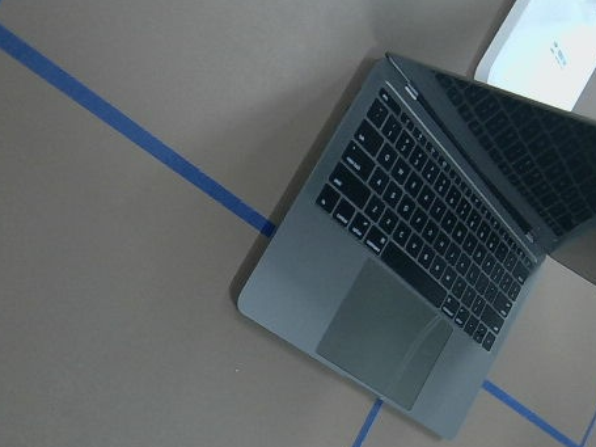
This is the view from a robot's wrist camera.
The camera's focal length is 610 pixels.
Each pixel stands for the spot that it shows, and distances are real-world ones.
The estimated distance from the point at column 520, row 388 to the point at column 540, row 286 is 4 in.
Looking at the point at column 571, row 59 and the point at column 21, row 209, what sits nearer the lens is the point at column 21, row 209.
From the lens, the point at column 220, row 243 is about 16 in away.
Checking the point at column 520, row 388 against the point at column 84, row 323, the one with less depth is the point at column 84, row 323.
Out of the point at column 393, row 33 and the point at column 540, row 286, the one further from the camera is the point at column 540, row 286.
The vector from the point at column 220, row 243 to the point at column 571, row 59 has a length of 15 in.
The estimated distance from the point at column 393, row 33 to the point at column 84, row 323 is 12 in.
